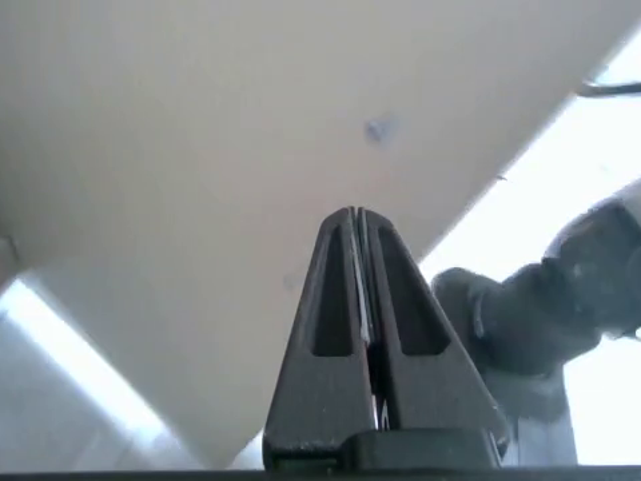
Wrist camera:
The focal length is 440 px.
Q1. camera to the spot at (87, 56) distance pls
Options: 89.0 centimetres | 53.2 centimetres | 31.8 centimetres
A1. 31.8 centimetres

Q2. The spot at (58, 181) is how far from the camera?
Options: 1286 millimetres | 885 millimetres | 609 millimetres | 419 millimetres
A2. 419 millimetres

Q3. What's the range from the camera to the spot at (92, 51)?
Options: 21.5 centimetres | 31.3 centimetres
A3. 31.3 centimetres

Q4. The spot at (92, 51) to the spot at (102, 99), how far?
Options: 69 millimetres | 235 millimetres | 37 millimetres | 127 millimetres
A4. 37 millimetres

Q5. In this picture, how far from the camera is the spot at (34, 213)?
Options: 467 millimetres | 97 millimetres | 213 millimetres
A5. 467 millimetres

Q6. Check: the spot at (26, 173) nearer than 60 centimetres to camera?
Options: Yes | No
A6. Yes

